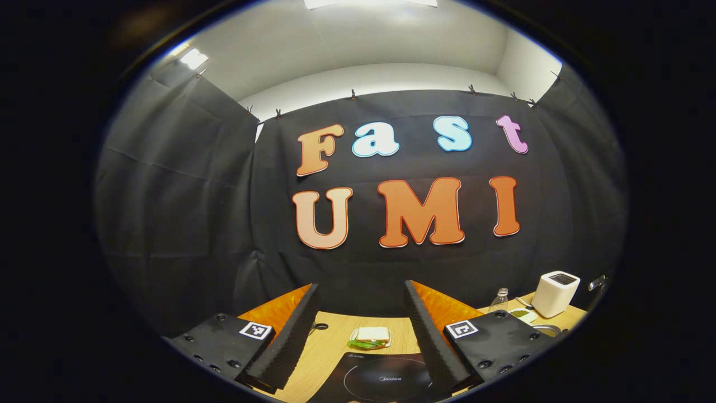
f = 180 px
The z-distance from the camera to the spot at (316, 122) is 808 millimetres.
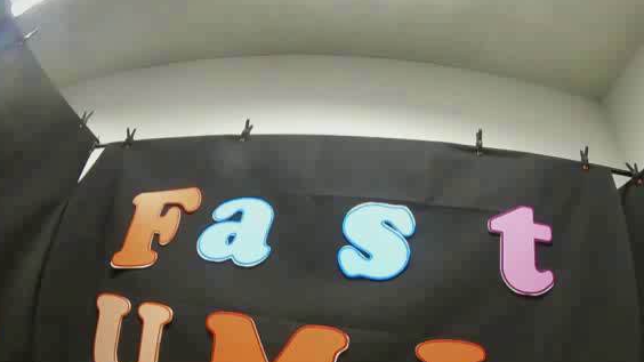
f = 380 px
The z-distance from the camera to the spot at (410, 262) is 667 millimetres.
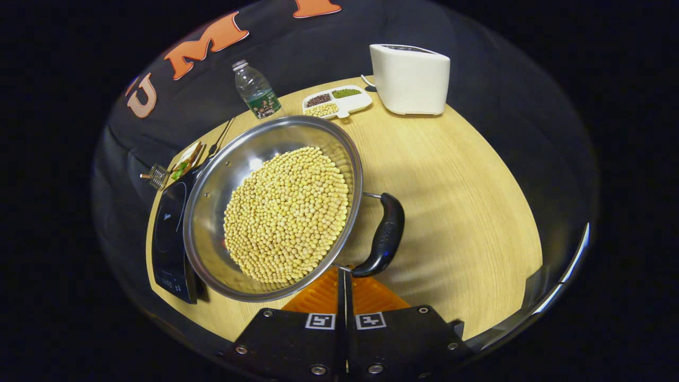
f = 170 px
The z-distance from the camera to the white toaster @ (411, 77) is 192 millimetres.
